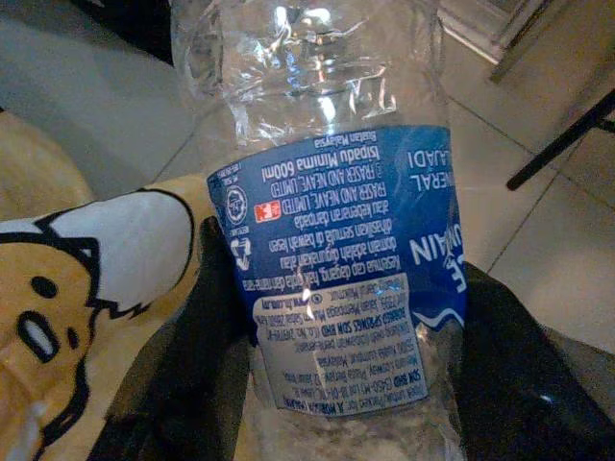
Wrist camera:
Question: depth from camera for point (284, 373)
Measure in cm.
Answer: Point (284, 373) sits about 7.3 cm away.

Question: distance point (417, 145) and point (430, 283)
Measure in cm.
Answer: 2.5 cm or so.

Question: Distance, point (329, 32) to point (282, 303) (cm)?
Answer: Just about 5.3 cm.

Question: What is the depth value of point (302, 332) (cm)?
Answer: Approximately 7.0 cm.

Question: What's the distance to point (430, 283) from the camera position (cm)?
Answer: Approximately 6.9 cm.

Question: Along the viewing direction, how far away is point (329, 32) (cm)?
Answer: Approximately 7.5 cm.

Question: Q: distance between point (436, 298) and point (302, 332) (cm)?
Answer: Around 2.5 cm.

Question: Check whether the distance from the camera to point (436, 298) is below 5 cm. Reply YES or NO.
Answer: NO.

